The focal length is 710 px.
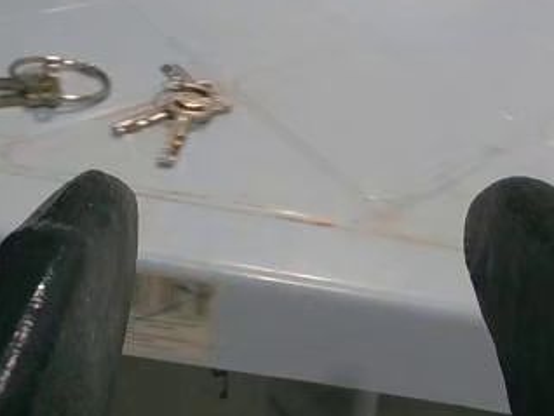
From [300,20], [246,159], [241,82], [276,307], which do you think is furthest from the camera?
[300,20]

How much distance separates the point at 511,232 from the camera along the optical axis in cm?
9.2

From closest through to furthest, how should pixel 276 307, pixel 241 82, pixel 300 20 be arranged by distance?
pixel 276 307, pixel 241 82, pixel 300 20

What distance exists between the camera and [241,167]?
261 mm

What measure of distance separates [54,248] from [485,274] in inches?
2.33

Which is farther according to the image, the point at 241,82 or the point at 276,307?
the point at 241,82

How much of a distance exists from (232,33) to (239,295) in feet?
0.632

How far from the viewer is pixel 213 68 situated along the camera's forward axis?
32.7 centimetres

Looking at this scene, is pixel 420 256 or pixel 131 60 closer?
pixel 420 256

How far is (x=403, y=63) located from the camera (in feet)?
1.184

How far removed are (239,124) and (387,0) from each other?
0.707 feet

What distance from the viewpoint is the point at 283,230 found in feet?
0.760

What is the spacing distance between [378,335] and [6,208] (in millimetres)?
126

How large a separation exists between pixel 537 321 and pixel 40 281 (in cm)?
5.5

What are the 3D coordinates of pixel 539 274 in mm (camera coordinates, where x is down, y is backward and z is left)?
(8, -83, -30)

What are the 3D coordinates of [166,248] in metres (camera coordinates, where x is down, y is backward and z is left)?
(0.012, -0.219, 0.035)

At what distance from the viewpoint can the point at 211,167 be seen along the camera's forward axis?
0.259m

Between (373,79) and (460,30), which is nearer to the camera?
(373,79)

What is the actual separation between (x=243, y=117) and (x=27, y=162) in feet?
0.295

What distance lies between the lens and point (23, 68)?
30.2cm

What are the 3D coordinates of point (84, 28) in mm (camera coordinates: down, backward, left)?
(-92, -350, 98)

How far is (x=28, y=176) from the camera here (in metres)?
0.241

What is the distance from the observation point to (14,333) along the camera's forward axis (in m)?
0.063
